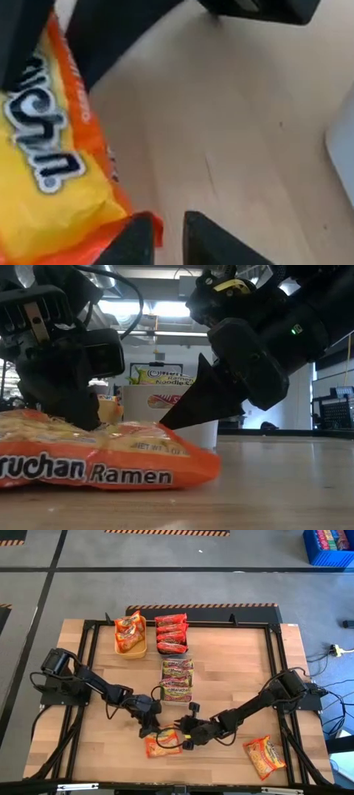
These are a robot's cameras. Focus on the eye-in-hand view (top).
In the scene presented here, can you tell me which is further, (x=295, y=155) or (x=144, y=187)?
(x=295, y=155)

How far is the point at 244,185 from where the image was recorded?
160 mm

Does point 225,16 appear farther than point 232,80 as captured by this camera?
Yes

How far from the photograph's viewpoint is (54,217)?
11.5 centimetres

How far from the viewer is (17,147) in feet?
0.399

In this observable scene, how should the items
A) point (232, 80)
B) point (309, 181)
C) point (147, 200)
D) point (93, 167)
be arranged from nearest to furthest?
point (93, 167)
point (147, 200)
point (309, 181)
point (232, 80)

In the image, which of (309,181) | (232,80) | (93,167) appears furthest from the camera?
(232,80)

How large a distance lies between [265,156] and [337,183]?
0.029 m

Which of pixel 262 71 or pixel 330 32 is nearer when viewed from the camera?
pixel 262 71

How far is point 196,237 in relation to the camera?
0.089 metres

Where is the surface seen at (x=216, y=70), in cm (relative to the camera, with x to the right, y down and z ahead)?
(1.7, -2.7, 19.6)

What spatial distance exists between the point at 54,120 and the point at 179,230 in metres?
0.055

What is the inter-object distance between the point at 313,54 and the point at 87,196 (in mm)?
144

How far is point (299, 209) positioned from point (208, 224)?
7.2cm

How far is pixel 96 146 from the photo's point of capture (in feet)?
0.431

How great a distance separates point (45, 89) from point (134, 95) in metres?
0.049

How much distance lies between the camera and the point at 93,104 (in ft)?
0.548

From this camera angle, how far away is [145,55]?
192 mm

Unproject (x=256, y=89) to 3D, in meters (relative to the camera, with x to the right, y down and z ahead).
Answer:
(0.033, -0.018, 0.193)

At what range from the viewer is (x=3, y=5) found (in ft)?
0.409

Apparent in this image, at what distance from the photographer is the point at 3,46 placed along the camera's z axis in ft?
0.411

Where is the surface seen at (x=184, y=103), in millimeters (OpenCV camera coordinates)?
(3, -12, 179)

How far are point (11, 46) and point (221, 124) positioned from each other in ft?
0.287
